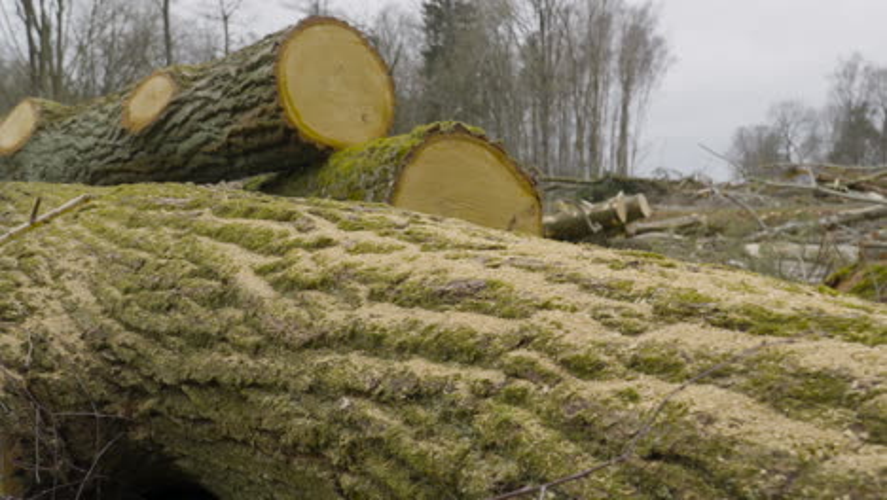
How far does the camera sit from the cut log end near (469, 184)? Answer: ~2.874 m
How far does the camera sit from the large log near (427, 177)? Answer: ~2.802 m
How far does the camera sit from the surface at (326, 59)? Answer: ~3.219 m
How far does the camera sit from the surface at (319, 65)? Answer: ~3.189 m
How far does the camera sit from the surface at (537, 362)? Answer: ~1.364 m
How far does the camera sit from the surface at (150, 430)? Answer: ~1.767 m
